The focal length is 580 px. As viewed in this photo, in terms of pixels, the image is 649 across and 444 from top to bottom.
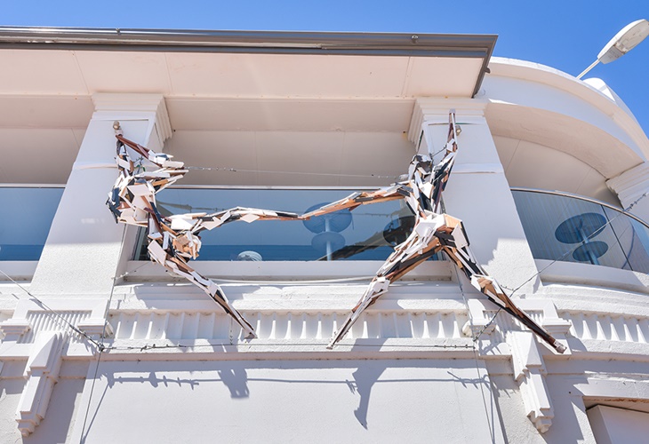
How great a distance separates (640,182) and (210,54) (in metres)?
7.13

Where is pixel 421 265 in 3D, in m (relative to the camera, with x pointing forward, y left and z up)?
(6.50, -1.09, -0.48)

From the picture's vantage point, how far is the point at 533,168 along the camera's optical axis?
982 centimetres

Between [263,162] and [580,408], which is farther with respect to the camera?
[263,162]

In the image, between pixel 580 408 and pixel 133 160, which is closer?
pixel 580 408

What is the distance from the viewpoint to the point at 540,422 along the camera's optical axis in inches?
197

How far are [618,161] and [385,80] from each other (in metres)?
4.43

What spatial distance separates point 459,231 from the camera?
5672 millimetres

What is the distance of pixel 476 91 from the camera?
8.08 meters

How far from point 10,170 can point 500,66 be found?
26.5 feet

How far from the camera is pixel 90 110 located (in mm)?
8125

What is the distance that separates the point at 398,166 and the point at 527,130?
2.07 metres

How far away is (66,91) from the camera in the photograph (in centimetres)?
785

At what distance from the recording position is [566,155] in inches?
380

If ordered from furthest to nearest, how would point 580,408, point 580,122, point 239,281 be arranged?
1. point 580,122
2. point 239,281
3. point 580,408

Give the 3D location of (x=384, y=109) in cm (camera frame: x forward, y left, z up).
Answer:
(830, -86, 161)

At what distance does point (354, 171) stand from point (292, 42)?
8.79ft

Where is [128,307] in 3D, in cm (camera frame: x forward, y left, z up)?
(568, 192, -84)

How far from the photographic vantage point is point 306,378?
17.4 feet

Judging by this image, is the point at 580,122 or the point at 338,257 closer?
the point at 338,257

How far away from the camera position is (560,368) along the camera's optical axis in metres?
5.44

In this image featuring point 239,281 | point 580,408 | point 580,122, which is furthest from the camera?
point 580,122

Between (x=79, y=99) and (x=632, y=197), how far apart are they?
8.63 m
